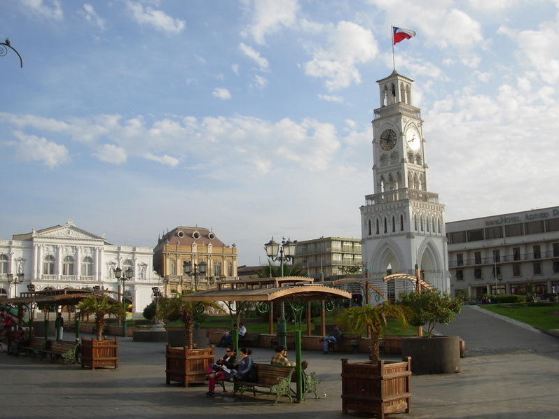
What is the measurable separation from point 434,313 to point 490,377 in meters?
2.30

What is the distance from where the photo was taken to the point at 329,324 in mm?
32122

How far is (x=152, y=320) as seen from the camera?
166ft

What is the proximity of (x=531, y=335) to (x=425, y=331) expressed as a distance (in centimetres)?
435

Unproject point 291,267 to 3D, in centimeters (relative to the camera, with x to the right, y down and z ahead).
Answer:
(91, 459, 4937)

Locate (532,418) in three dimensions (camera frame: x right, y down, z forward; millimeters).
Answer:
(3964, 3279, 9779)

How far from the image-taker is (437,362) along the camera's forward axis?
1596 cm

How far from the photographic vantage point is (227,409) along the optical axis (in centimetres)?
1138

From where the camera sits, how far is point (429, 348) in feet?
52.6

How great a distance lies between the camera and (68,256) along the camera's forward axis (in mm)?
78622

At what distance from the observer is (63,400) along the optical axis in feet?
40.9

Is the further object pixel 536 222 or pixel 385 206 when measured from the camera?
pixel 536 222

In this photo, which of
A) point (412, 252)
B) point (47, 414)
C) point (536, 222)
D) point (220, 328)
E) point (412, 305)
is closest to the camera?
point (47, 414)

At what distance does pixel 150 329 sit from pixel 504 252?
51472mm

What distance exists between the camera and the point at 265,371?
40.9 ft

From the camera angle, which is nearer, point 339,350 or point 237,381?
point 237,381

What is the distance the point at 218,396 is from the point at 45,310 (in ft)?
54.8

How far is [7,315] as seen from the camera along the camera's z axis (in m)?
29.7

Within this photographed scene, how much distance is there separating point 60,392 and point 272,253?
32.2ft

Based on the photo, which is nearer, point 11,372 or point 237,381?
point 237,381

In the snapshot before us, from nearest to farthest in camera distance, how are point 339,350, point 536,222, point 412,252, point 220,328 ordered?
1. point 339,350
2. point 220,328
3. point 412,252
4. point 536,222

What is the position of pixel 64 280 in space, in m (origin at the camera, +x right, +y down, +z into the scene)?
(-26.31, 8.67, 76.56)

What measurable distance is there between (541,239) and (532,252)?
194cm
